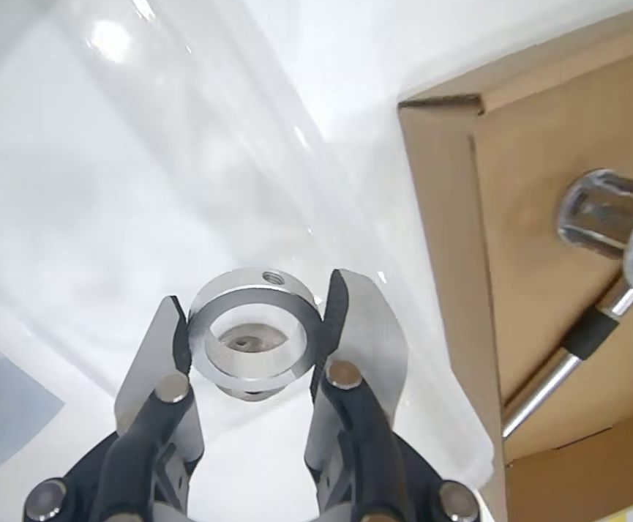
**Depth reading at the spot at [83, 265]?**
around 18.6 centimeters

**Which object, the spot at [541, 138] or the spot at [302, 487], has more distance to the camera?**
the spot at [302, 487]

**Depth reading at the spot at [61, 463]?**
around 23.8 centimeters

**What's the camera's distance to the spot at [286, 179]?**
around 19.1 centimeters

